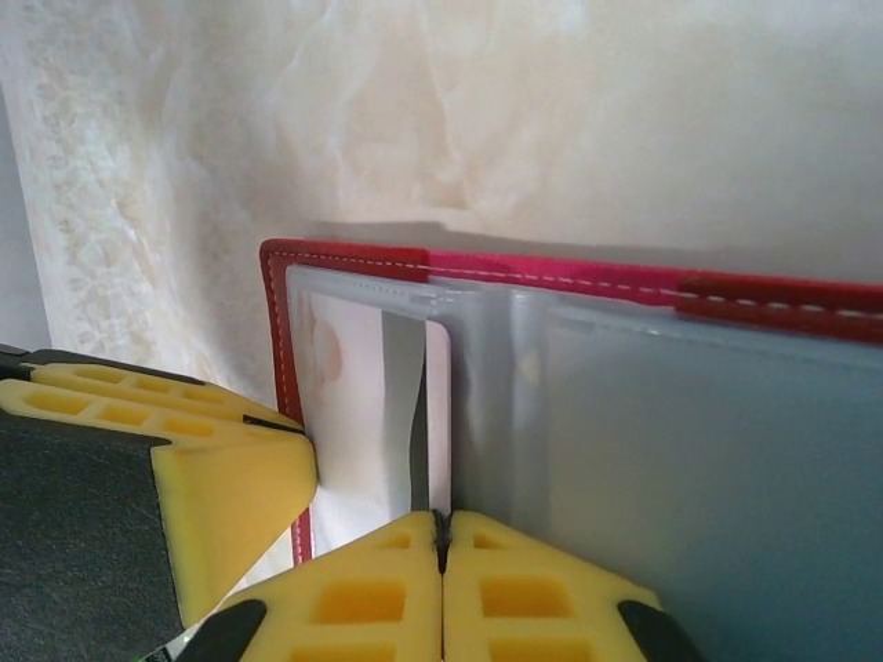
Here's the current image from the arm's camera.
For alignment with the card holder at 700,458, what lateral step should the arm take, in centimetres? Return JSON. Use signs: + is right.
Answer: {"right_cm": 2.9}
